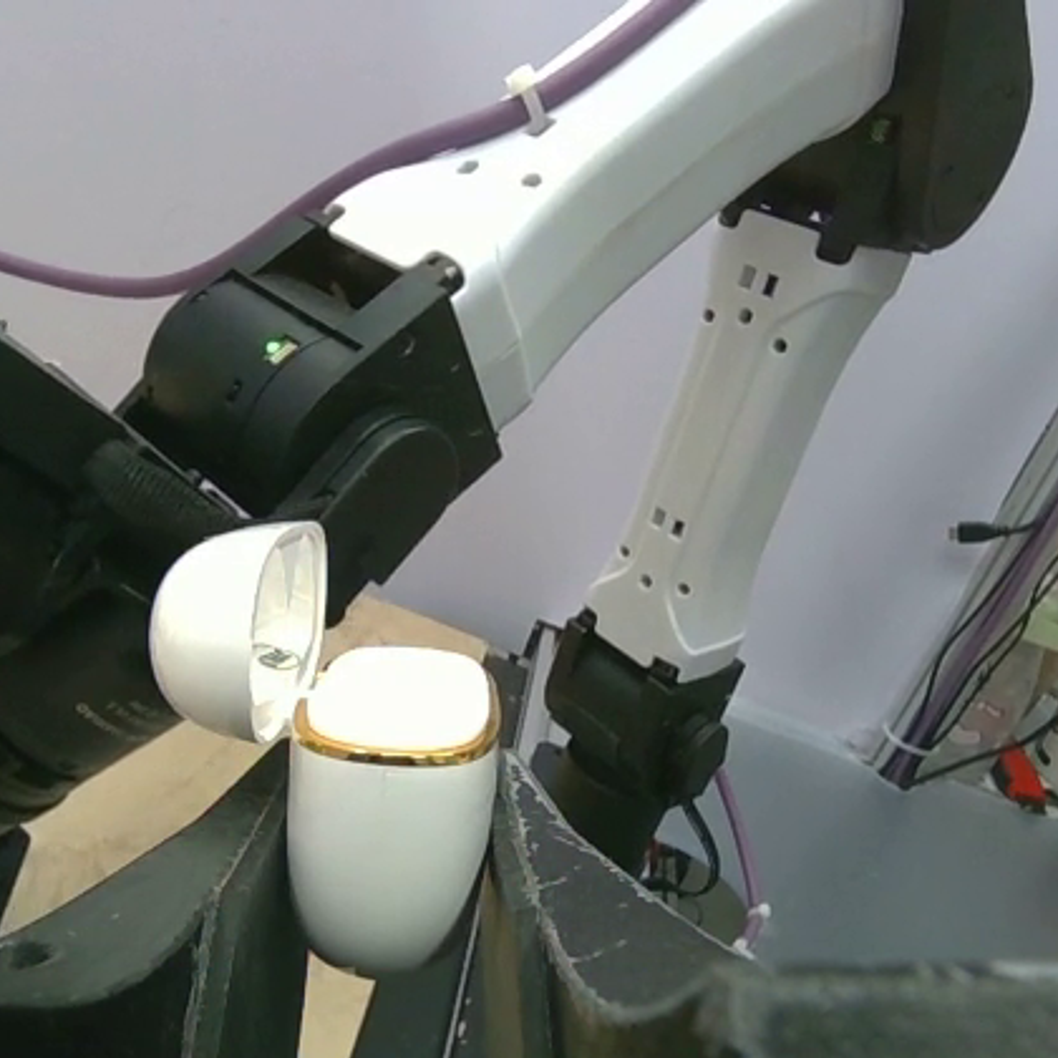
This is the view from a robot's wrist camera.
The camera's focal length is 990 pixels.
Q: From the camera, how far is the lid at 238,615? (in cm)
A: Roughly 11.8 cm
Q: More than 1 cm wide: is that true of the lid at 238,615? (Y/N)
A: Y
